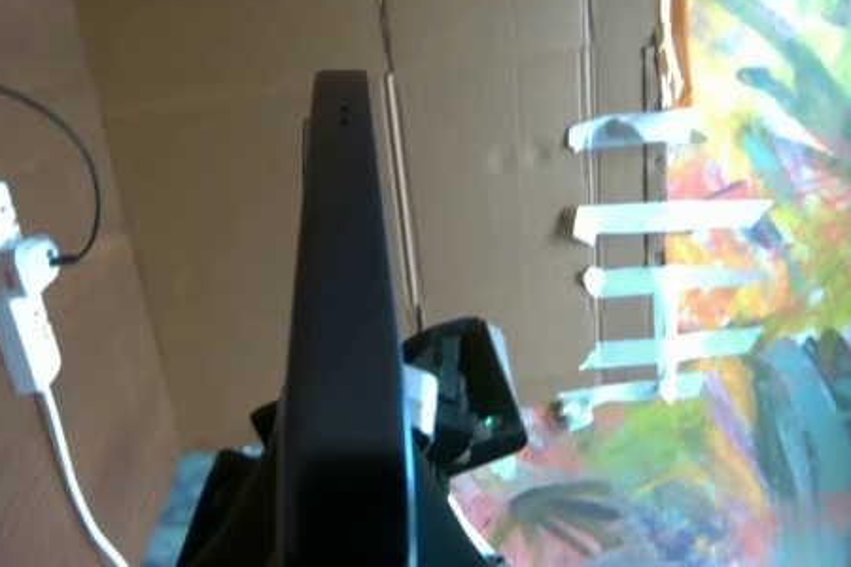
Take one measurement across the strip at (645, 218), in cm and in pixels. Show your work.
Real size ≈ 33.1 cm
Endpoints: (573, 226), (770, 206)
Apparent size = √((770 - 573)² + (226 - 206)²) = 198 px
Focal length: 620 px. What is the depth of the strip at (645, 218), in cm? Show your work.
Distance = focal length × real size / apparent size = 620 × 33.1 / 198 = 103.6 cm
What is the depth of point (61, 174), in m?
0.757
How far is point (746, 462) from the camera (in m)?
1.132
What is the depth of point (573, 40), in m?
0.912
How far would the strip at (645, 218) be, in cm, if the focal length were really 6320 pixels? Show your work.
Distance = focal length × real size / apparent size = 6320 × 33.1 / 198 = 1056.5 cm
